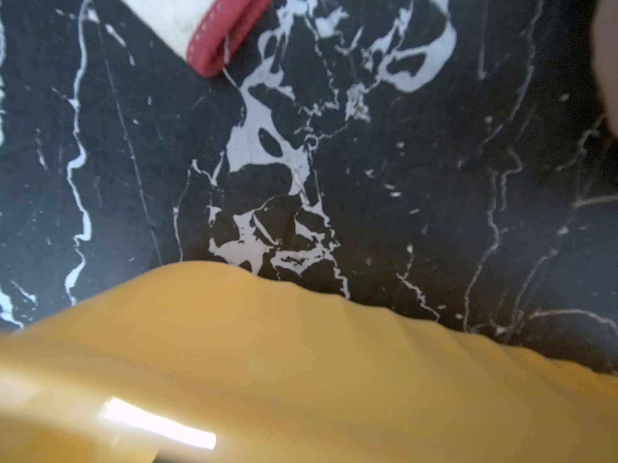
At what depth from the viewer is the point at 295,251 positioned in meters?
0.086

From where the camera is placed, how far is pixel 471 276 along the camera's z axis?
0.087 metres

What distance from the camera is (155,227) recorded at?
0.086m

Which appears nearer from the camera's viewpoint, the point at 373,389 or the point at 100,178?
the point at 373,389

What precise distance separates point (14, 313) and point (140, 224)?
0.063m

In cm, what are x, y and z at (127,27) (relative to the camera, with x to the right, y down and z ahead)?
(-5.3, -5.5, 7.3)

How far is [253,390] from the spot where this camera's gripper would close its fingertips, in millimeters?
47

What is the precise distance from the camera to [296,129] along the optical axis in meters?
0.079

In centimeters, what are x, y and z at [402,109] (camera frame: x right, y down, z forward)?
(2.7, -3.3, 7.7)

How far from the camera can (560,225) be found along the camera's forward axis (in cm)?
8.3

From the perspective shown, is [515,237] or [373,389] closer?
[373,389]

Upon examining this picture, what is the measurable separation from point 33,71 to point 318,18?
0.286ft

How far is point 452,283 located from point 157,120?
0.106 metres

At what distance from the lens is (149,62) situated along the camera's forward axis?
0.248 feet

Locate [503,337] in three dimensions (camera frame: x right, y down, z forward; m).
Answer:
(0.066, 0.034, 0.091)

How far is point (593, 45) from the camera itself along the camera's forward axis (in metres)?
0.073

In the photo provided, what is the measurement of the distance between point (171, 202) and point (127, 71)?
38 millimetres

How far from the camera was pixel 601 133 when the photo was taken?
0.255 ft

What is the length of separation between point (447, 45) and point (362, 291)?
0.235ft

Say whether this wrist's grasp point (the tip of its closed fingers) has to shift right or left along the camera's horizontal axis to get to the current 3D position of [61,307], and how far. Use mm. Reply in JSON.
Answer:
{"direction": "left", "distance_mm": 89}

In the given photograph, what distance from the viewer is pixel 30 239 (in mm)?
87

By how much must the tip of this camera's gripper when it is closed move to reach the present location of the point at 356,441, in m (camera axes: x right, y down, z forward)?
(0.012, -0.014, -0.046)

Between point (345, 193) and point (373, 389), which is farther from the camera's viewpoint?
point (345, 193)

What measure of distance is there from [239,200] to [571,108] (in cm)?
10.0
